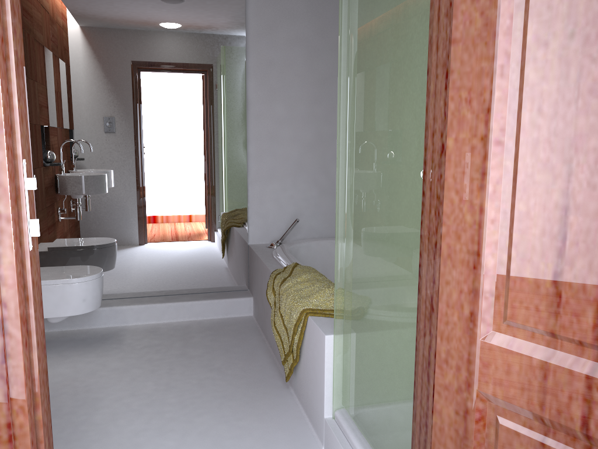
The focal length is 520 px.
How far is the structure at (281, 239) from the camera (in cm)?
348.0
